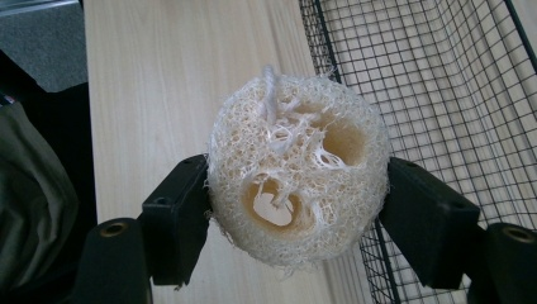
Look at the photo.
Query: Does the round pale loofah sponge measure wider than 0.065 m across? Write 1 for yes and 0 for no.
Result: 0
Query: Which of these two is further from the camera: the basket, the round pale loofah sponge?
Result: basket
